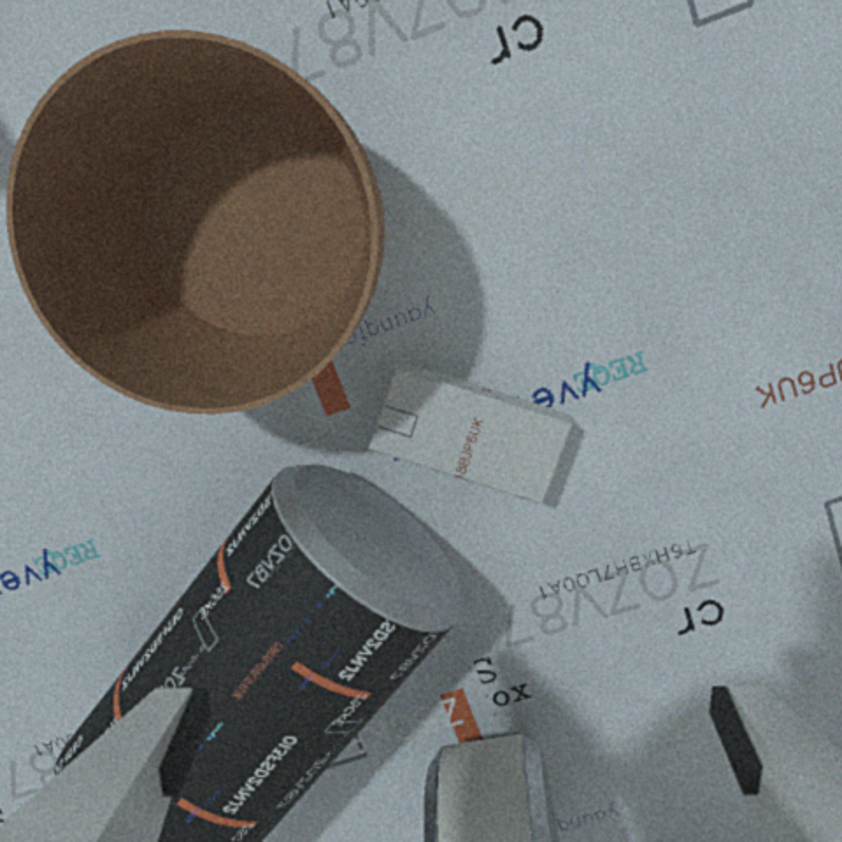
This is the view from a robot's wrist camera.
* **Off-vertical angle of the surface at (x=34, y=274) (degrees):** 1
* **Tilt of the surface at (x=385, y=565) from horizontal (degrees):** 90
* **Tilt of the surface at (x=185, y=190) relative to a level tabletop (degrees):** 0
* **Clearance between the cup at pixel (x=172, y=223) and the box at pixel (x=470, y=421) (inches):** 0.8
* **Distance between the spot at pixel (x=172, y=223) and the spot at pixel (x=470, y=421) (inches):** 4.1
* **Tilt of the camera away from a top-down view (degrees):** 15
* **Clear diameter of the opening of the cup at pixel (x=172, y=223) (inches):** 3.2
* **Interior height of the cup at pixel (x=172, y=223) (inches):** 2.2
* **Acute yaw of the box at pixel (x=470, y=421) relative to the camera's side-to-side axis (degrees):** 17
